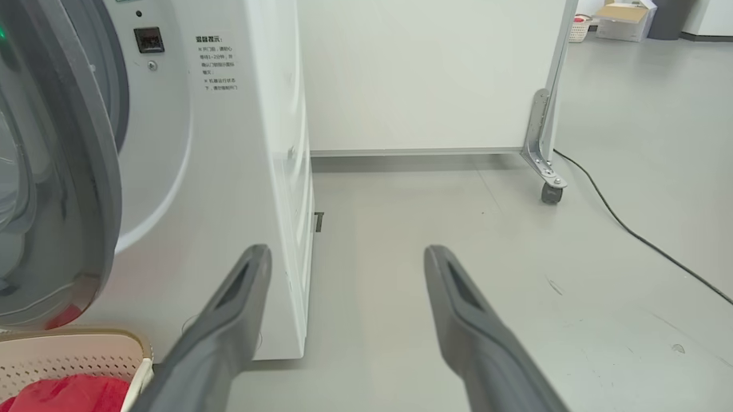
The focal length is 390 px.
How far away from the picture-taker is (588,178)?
1.077 m

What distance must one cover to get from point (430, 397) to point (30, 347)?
1.700ft

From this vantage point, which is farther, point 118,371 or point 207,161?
point 118,371

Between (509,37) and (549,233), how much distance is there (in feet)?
1.460

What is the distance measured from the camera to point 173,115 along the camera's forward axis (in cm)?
35.2

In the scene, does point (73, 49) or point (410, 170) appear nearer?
point (73, 49)

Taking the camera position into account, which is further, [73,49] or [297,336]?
[297,336]

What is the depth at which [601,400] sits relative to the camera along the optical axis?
1.761 feet

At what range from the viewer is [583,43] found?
2617 mm

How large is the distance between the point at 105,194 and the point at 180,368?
214 mm

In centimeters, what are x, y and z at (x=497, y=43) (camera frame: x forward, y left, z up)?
(92.2, -29.2, 36.5)

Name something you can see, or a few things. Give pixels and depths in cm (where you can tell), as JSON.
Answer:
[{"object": "black cable", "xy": [651, 246]}, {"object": "castor", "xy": [551, 192], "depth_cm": 96.1}, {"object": "bare grey floor", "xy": [619, 380], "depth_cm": 56.3}, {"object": "washing machine", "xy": [220, 174], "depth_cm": 37.2}, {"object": "cardboard box", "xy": [624, 17], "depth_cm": 267.3}, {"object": "white partition", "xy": [429, 37], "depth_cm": 90.4}]

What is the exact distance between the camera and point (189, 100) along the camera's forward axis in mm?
335

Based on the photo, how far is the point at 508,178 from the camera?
1083mm

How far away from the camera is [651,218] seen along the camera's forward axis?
91.5cm

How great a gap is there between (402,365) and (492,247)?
355 mm

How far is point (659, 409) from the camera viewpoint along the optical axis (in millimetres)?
526

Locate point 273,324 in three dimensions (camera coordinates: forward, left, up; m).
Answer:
(0.499, 0.121, -0.155)
